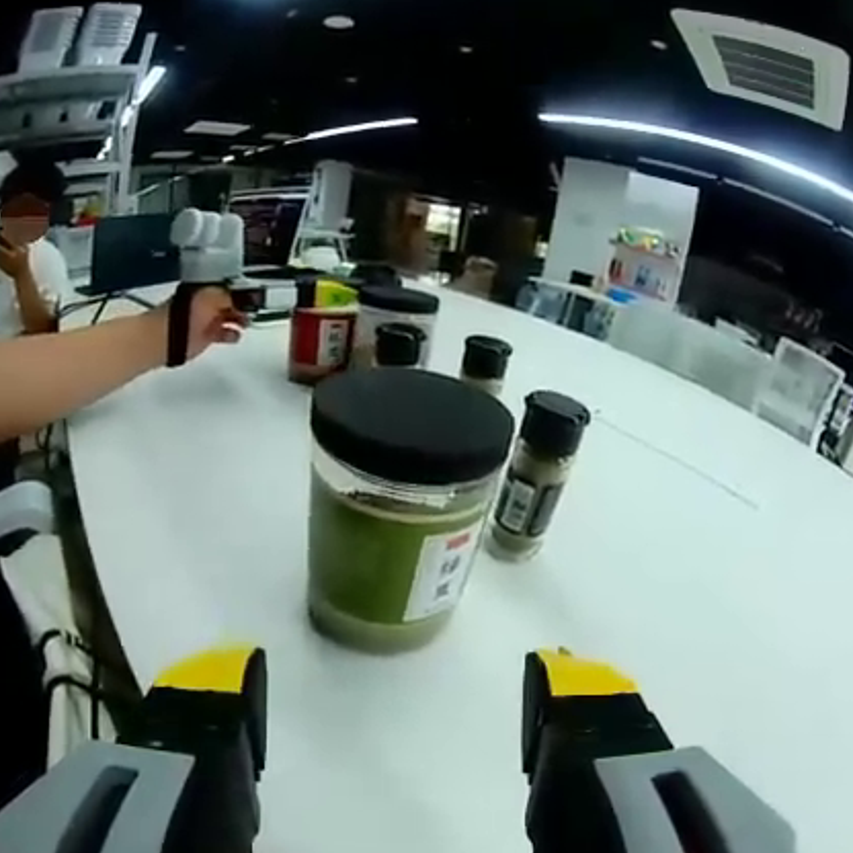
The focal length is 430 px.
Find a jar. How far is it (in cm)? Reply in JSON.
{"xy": [413, 443], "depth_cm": 14.7}
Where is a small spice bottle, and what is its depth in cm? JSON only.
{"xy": [554, 423], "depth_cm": 22.8}
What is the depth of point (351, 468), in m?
0.154
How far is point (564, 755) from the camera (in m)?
0.063
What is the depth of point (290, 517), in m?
0.288
